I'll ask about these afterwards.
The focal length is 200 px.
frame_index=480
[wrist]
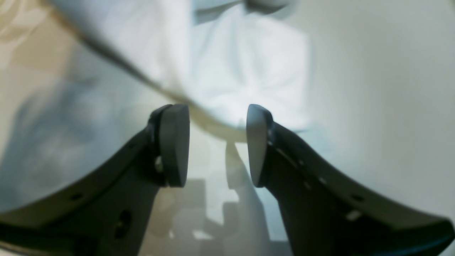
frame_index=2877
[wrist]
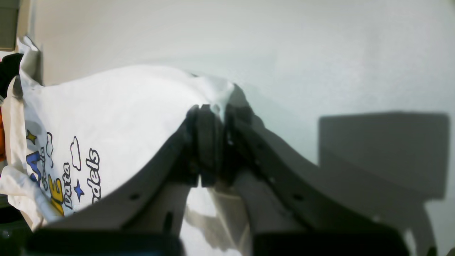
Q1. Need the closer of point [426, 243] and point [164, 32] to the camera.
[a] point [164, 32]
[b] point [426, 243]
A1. b

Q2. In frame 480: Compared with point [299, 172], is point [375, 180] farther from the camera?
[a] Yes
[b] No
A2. a

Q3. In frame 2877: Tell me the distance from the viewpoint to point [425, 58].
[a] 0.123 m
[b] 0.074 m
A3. b

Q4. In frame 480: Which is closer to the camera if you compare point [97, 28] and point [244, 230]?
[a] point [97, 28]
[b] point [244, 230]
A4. b

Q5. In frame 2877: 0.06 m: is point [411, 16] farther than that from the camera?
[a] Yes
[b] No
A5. a

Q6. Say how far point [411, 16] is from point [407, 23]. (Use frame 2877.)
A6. 0.003 m.

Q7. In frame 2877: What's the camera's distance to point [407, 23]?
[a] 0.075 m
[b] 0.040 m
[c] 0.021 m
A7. a

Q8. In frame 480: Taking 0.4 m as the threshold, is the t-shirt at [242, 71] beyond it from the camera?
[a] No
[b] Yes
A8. a

